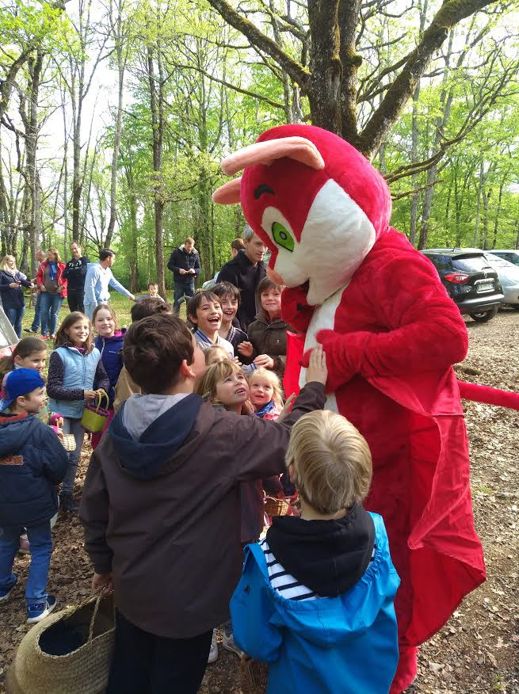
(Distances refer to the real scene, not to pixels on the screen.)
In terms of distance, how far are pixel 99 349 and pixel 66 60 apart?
20.7m

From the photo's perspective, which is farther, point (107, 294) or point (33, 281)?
point (33, 281)

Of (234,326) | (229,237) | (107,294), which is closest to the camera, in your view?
(234,326)

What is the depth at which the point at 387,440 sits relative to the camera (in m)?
1.90

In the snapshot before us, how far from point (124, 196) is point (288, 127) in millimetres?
30084

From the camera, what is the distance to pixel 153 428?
1.52 metres

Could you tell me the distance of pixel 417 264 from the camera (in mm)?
1788

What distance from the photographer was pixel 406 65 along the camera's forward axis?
4.45 meters

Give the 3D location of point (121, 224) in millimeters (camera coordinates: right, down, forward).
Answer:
(-9927, -8815, 32875)

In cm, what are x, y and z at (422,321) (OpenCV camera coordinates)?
(60, -10, 169)

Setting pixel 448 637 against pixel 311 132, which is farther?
pixel 448 637

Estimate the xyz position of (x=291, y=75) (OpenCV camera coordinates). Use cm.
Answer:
(34, -286, 480)

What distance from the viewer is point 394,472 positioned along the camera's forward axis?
192 cm

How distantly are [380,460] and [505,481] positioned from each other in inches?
129

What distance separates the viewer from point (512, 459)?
16.1 feet

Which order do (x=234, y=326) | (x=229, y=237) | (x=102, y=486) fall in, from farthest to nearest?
(x=229, y=237) → (x=234, y=326) → (x=102, y=486)

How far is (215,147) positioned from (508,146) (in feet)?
53.9

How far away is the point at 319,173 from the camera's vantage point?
6.03 ft

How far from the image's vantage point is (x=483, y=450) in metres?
5.16

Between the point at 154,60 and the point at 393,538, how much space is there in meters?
19.6

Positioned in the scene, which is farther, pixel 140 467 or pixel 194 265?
pixel 194 265

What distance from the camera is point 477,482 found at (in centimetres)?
444

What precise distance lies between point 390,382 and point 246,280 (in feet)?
10.8
